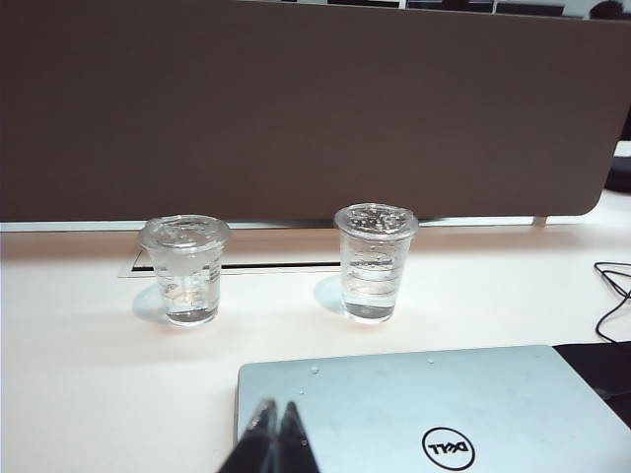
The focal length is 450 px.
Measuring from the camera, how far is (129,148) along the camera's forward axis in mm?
660

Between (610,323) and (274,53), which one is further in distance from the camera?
(274,53)

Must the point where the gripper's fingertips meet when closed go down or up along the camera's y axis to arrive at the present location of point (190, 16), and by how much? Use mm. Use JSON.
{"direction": "up", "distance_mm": 329}

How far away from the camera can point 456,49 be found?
656mm

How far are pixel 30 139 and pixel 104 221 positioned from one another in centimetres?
15.2

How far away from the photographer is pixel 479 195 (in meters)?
0.778

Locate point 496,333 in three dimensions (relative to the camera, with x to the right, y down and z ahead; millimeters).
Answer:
(202, 112, 526)

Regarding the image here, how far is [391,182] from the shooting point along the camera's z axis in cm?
74.5

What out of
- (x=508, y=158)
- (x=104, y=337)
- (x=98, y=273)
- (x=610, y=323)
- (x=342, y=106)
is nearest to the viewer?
(x=104, y=337)

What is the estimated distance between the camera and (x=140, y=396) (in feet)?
1.349

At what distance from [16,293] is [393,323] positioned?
0.466 metres

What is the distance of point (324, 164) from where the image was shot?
2.336 feet

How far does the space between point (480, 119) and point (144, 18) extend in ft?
1.664

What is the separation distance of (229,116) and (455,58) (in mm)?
342

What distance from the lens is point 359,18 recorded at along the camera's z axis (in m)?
0.619

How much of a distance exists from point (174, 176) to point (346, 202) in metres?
0.278

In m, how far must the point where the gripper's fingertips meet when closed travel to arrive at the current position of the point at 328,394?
0.318

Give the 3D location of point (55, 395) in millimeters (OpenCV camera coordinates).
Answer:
(-243, 143, 408)

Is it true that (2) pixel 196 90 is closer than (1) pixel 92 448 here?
No

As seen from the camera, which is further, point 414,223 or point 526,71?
point 526,71

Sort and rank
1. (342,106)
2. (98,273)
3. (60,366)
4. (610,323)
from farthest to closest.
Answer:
(342,106), (98,273), (610,323), (60,366)

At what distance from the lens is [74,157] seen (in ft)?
2.150

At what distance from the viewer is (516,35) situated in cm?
65.8

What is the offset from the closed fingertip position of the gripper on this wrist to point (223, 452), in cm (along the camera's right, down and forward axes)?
(-7.2, 13.5, 26.7)

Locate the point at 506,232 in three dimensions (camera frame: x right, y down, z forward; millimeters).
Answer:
(326, -10, 802)

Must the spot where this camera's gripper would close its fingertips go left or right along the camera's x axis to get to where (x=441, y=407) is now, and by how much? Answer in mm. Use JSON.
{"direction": "right", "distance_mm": 111}

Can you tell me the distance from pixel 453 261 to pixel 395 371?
30.5cm
